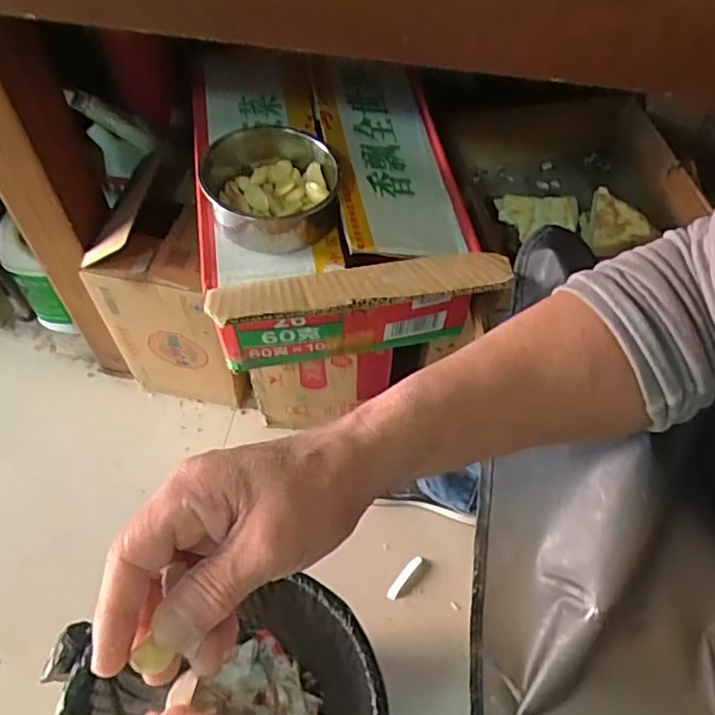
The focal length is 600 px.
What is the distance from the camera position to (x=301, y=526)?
26.0cm

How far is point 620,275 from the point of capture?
336 millimetres

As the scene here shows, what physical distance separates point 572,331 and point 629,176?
489 millimetres

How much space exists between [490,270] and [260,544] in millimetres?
284

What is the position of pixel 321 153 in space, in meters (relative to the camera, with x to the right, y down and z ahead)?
(-0.034, -0.196, 0.581)

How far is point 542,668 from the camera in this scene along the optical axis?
0.40 meters

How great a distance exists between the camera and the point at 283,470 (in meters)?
0.27

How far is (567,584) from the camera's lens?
408 millimetres

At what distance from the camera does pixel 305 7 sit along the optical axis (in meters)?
0.46

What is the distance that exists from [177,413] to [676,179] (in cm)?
74.0

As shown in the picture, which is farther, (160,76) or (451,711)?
(160,76)

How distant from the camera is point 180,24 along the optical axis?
481 mm

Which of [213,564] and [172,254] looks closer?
[213,564]

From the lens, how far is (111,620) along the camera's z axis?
0.810 ft

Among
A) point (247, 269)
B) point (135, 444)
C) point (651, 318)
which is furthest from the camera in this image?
point (135, 444)

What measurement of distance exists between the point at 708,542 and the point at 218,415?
682 millimetres

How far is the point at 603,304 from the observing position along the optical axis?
327 millimetres

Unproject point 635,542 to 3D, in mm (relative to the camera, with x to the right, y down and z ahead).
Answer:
(179, 119, 388)

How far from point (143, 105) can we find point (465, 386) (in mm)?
985

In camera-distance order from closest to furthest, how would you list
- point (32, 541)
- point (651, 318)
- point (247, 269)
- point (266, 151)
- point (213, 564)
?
point (213, 564) → point (651, 318) → point (247, 269) → point (266, 151) → point (32, 541)

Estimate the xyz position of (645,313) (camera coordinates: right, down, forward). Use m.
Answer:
(0.155, -0.024, 0.324)

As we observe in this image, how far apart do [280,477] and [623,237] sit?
0.57 m

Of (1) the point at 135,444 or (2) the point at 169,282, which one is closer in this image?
(2) the point at 169,282
